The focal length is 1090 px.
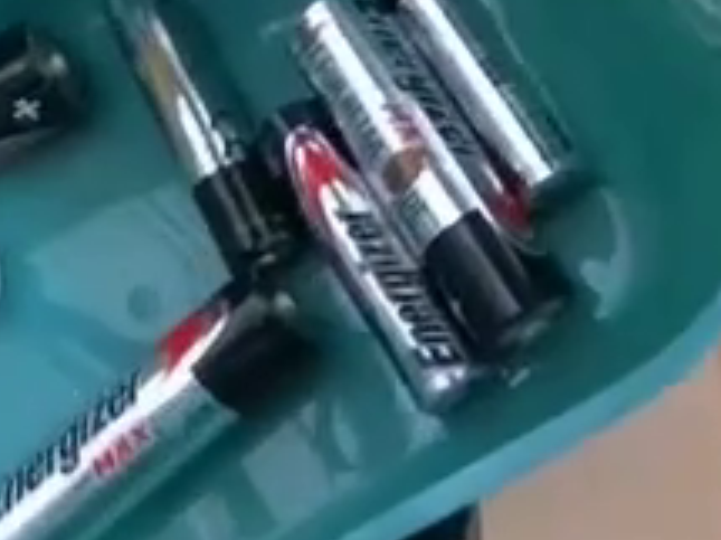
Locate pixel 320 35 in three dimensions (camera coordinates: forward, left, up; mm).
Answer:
(144, 4, 30)

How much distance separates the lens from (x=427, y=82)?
141 millimetres

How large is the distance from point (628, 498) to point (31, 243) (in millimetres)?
91

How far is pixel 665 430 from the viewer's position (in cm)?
13.9

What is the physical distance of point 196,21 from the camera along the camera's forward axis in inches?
6.28

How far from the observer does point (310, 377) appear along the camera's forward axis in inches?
5.77

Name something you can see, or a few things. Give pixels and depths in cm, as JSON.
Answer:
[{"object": "batteries", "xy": [387, 159], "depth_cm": 13.6}]

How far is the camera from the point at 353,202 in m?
0.139

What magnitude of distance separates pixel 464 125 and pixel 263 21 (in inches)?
1.42

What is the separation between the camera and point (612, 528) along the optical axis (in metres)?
0.139

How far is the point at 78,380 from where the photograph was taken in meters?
0.158

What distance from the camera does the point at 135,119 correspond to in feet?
0.532

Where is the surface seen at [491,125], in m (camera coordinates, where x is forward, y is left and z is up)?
(0.137, -0.017, 0.018)

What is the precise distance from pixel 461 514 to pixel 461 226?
44 millimetres

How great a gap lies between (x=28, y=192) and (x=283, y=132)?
4.2cm
